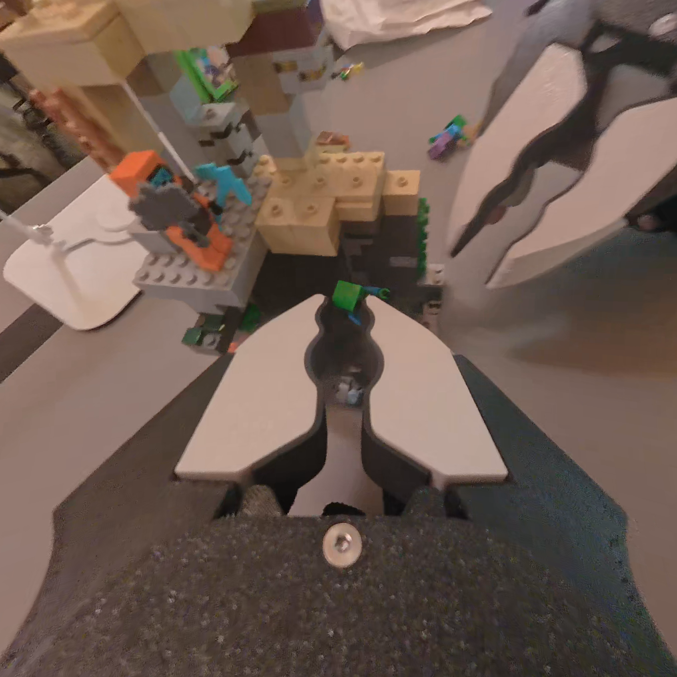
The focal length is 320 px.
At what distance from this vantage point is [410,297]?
0.205 metres

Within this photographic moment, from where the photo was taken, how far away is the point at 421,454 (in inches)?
2.65

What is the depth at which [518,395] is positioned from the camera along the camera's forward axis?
0.588 feet

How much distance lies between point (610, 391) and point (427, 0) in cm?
46.7

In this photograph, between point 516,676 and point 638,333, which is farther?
point 638,333

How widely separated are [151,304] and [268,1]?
0.227 m

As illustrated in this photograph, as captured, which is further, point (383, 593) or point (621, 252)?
point (621, 252)

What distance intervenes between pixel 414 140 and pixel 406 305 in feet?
0.591

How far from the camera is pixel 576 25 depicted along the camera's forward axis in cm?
11.9

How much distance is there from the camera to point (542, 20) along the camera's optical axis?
127 mm

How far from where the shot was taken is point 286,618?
0.144ft

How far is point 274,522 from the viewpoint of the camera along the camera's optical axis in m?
0.053

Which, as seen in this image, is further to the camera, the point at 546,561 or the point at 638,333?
the point at 638,333

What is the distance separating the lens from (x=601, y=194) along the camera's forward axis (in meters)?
0.120

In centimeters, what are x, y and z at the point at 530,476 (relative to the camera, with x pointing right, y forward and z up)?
(3.8, 6.4, -2.7)

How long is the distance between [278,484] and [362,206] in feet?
0.352

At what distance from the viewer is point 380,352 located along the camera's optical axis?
95 mm

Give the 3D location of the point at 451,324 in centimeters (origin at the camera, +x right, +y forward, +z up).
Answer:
(7.2, 20.4, 0.9)

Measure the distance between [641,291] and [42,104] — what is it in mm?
292

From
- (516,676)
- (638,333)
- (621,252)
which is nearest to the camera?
(516,676)

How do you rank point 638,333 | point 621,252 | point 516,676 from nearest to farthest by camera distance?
1. point 516,676
2. point 638,333
3. point 621,252

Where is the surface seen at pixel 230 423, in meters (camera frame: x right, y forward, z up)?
(-0.024, 0.074, -0.019)

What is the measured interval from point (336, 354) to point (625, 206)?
14.4 centimetres
